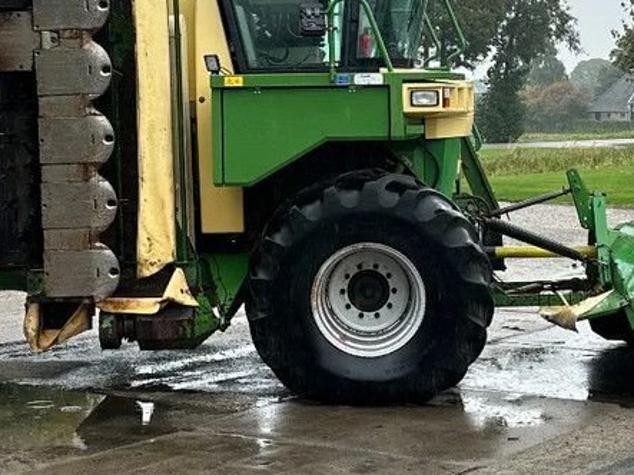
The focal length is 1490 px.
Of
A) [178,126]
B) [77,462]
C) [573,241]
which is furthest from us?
[573,241]

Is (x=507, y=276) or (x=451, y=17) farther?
(x=507, y=276)

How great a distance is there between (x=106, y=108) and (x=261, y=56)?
99 cm

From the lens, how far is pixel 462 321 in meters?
8.62

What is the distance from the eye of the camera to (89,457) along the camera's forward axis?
25.0 ft

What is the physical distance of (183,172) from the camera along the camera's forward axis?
8.91m

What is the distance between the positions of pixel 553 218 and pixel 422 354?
16.6m

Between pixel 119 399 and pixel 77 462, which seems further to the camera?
pixel 119 399

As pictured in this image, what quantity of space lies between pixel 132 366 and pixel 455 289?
9.23ft

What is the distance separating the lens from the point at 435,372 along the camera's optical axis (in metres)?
8.68

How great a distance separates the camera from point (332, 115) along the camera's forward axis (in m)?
8.81

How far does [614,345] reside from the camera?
11106 millimetres

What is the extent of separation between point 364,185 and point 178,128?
1158mm

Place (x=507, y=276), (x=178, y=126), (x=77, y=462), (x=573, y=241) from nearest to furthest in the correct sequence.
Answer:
(x=77, y=462) < (x=178, y=126) < (x=507, y=276) < (x=573, y=241)

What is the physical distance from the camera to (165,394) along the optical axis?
9333 mm

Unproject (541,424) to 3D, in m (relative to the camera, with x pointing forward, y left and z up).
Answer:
(8.36, -1.23, -1.02)

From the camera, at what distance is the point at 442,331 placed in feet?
28.4

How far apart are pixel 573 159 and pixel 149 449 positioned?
41706 mm

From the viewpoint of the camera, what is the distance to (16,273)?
9127 millimetres

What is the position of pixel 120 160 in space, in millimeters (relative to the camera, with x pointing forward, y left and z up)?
(8805, 1159, 452)

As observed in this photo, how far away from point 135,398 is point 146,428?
919 millimetres

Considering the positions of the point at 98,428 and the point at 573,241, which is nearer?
the point at 98,428

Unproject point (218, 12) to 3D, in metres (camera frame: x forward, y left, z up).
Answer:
(8.97, 0.60, 1.36)
